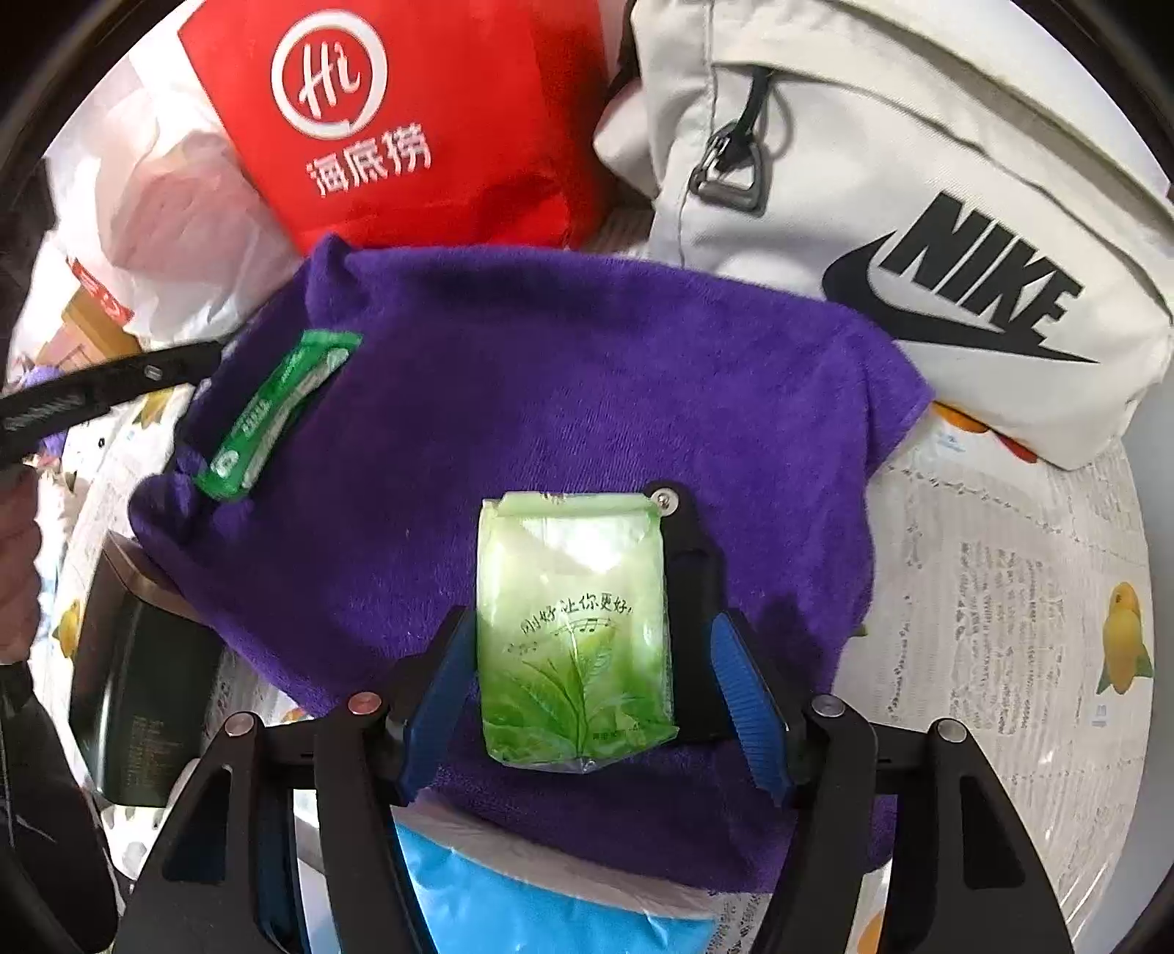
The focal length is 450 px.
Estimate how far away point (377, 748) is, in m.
0.07
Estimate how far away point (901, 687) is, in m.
0.12
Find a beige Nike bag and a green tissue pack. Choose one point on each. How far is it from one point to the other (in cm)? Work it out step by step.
Beige Nike bag: at (841, 153), depth ~ 10.9 cm
Green tissue pack: at (572, 621), depth ~ 11.2 cm
Gap across the image ~ 18.2 cm
Depth gap = 11.2 - 10.9 = 0.3 cm
Distance = sqrt(gap across the image**2 + depth gap**2) = sqrt(18.2**2 + 0.3**2) = 18.2 cm
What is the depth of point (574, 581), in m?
0.12
